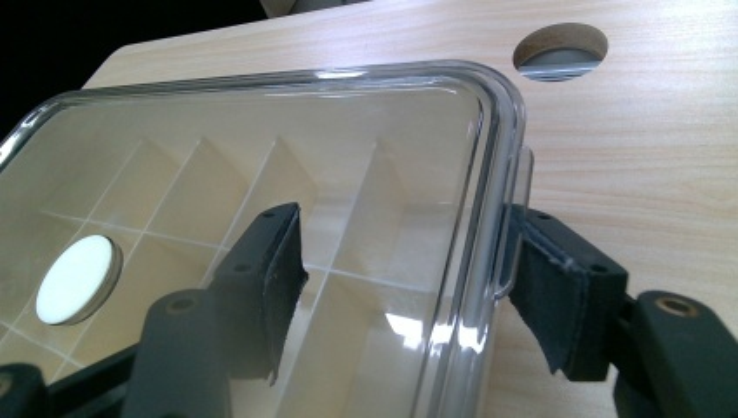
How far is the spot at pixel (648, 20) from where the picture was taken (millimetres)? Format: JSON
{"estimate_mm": 206}
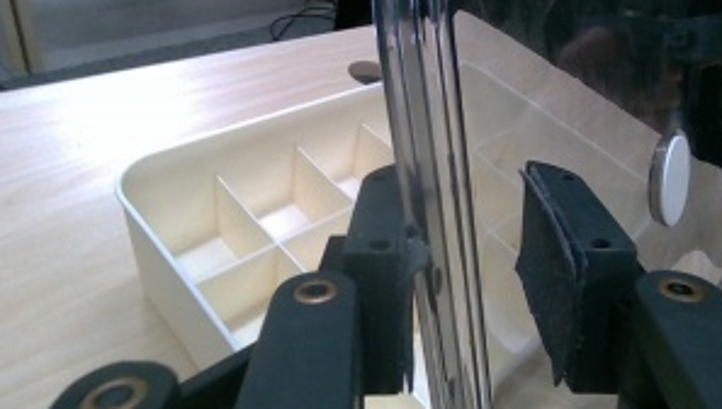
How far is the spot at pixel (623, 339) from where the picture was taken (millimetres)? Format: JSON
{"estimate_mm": 72}
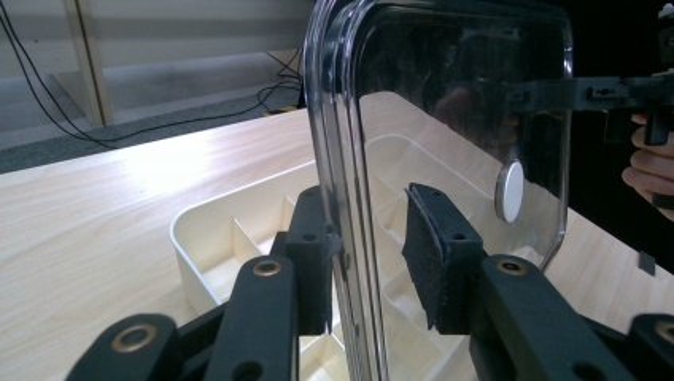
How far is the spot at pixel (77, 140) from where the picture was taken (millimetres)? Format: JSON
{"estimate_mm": 1284}
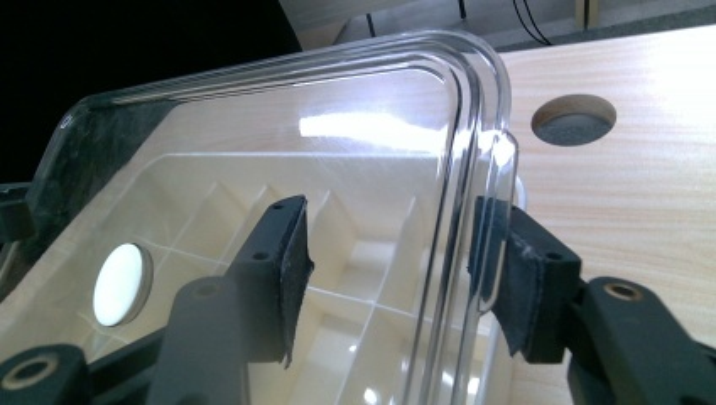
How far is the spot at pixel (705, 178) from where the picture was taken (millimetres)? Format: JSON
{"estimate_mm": 188}
